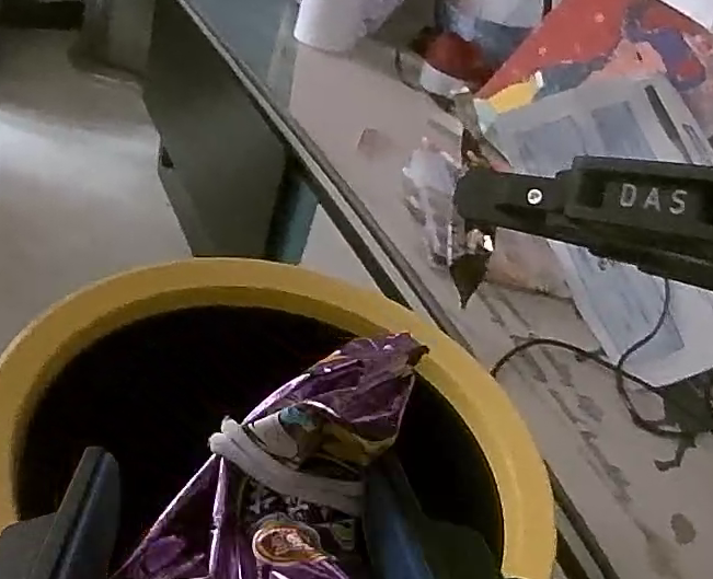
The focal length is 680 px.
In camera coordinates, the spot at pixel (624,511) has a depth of 43.0 cm.
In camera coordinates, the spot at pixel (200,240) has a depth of 109.5 cm.
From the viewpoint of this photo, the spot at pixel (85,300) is 32.0 cm away.
